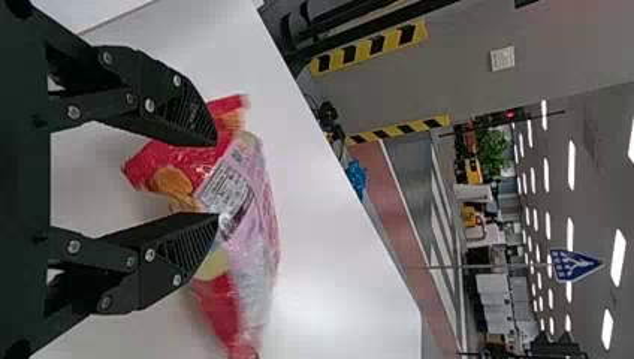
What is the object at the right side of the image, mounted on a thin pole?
It is a blue and white triangular sign.
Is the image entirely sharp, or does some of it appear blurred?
Some of the image appears blurred, and fine details are soft.
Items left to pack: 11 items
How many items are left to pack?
There are 11 items left to pack.
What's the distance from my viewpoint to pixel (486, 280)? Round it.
8.9 m
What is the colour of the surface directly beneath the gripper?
The surface directly beneath the gripper is white.
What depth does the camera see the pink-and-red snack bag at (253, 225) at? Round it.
0.3 m
